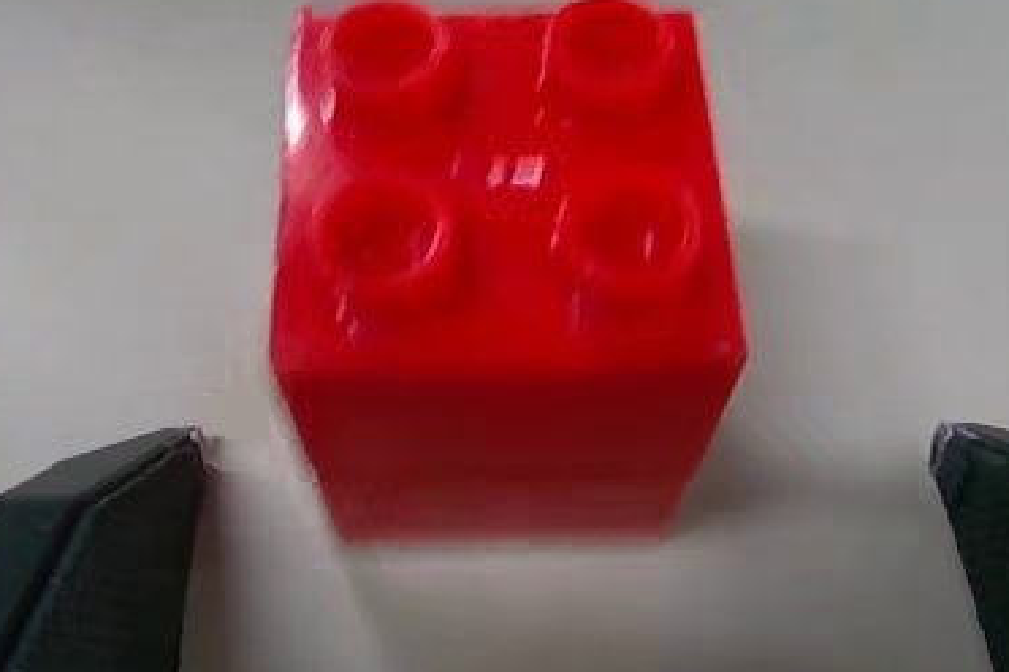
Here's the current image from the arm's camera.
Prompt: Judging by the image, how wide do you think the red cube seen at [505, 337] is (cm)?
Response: 3.3 centimeters.

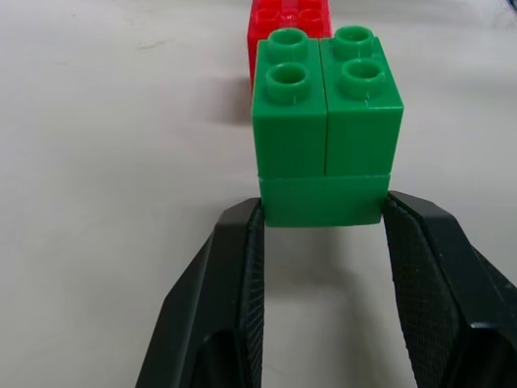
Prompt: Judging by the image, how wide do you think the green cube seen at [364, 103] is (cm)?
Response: 1.6 centimeters.

